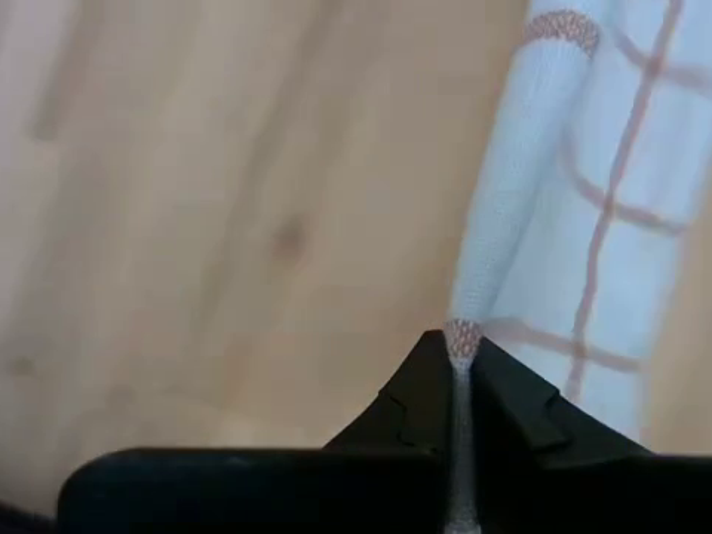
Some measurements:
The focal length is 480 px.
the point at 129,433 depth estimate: 23.1 cm
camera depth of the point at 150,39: 24.0 cm
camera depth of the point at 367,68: 23.6 cm
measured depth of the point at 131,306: 23.4 cm
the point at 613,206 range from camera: 22.3 cm
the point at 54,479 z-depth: 23.0 cm
